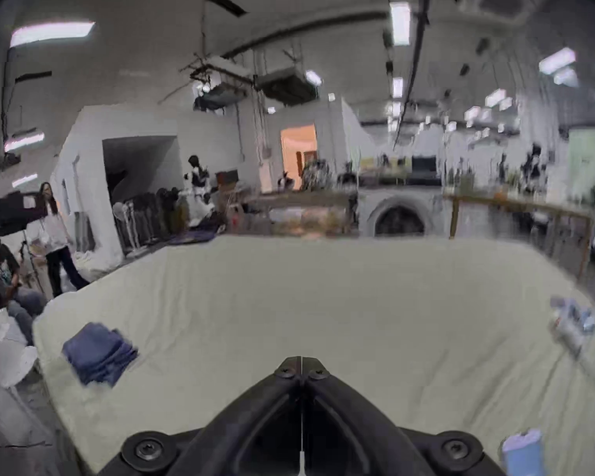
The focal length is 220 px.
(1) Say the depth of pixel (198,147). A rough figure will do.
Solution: The camera is 201 in from pixel (198,147).
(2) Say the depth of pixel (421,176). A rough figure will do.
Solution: The camera is 51 in from pixel (421,176).
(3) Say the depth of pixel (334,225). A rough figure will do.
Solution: The camera is 75 in from pixel (334,225).
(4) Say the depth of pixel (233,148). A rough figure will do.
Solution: The camera is 244 in from pixel (233,148).
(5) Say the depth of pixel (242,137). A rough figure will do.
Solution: The camera is 242 in from pixel (242,137).
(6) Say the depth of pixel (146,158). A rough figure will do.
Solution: The camera is 194 in from pixel (146,158).
